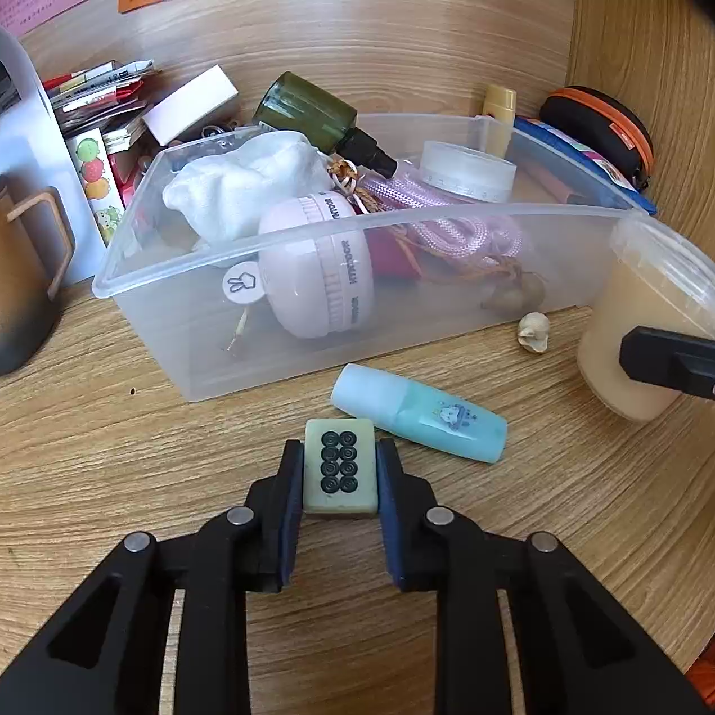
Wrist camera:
Query: In the real world, how wide is the light blue tube at <418, 412> (cm)?
Result: 2.2
Query: If I'm looking through this camera, how far away is the light blue tube at <418, 412> (cm)?
Result: 12.6
